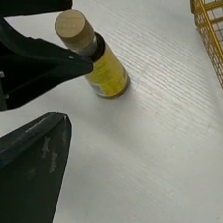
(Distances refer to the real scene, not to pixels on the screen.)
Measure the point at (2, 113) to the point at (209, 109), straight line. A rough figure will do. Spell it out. ten inches
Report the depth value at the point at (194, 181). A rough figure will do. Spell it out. sixteen inches
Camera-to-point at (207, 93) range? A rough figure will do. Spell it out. seventeen inches
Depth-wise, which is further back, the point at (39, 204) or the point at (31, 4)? the point at (31, 4)
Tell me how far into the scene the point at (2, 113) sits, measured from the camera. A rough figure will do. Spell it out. twenty inches
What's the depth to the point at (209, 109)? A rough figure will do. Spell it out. seventeen inches
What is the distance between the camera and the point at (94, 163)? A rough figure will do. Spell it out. eighteen inches
